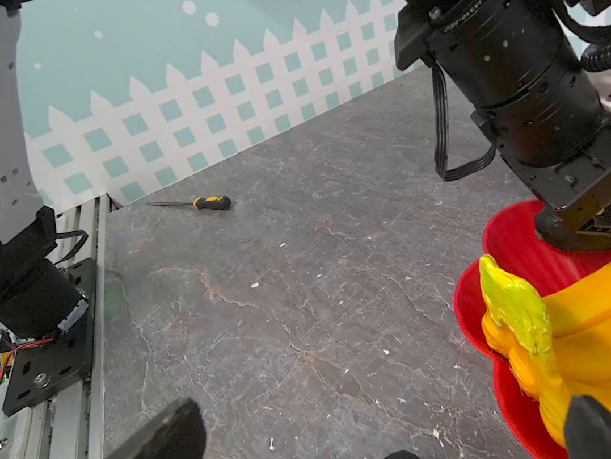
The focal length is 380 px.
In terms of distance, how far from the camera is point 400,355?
0.997 ft

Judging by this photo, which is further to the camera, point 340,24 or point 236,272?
point 340,24

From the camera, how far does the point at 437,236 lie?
15.23 inches

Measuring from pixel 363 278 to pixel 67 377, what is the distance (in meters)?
0.288

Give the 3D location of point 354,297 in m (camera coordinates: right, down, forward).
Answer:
(0.050, 0.060, 0.367)

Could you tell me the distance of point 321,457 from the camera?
273mm

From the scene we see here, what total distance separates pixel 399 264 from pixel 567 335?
0.572ft

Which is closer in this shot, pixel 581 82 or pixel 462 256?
pixel 581 82

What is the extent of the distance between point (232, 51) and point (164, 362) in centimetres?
53.3

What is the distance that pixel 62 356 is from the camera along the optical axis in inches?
17.31

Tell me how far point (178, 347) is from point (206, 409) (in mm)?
82

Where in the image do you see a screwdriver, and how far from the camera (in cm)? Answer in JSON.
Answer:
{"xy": [202, 203], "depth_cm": 59.3}

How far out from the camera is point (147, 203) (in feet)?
2.214

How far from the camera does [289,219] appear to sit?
50.4 centimetres

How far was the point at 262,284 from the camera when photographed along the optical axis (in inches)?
16.93

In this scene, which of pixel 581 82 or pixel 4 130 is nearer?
pixel 581 82

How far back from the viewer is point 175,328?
0.426 m

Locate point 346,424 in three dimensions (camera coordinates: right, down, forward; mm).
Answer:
(32, 131, 282)
